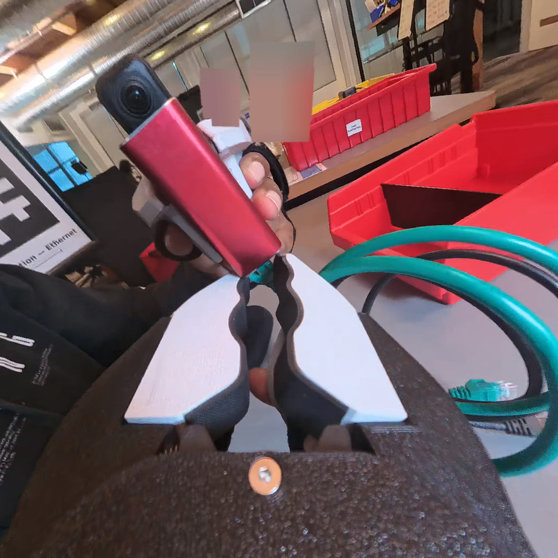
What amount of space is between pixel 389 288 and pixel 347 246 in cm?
8.2

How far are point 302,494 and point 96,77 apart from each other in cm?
638.1

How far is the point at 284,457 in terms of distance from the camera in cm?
5.2

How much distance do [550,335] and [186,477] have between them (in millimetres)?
109

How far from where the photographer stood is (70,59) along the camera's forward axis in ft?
13.169

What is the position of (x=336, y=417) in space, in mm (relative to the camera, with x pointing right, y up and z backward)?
(13, -33, -64)

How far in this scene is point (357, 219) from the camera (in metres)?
0.437

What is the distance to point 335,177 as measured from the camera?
2.387ft

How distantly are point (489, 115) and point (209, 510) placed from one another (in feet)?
1.906

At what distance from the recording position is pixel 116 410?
62mm

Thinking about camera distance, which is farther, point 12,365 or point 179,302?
point 179,302

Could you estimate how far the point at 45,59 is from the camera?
3.961m

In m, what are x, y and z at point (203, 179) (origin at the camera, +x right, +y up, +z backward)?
(-0.027, 0.034, -0.093)

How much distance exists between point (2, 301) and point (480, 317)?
1.646ft

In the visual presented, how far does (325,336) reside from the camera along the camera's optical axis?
8.6 centimetres

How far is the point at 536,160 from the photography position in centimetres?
40.4

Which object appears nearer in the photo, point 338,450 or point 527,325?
point 338,450

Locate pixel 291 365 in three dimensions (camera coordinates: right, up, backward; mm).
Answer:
(3, -24, -75)

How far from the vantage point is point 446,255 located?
0.477 ft

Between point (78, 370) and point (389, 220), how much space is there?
479 mm

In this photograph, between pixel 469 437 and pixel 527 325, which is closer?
pixel 469 437

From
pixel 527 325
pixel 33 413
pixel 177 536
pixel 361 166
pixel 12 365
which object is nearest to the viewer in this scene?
pixel 177 536

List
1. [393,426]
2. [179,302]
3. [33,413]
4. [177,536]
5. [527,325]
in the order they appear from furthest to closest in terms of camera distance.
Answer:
[179,302]
[33,413]
[527,325]
[393,426]
[177,536]
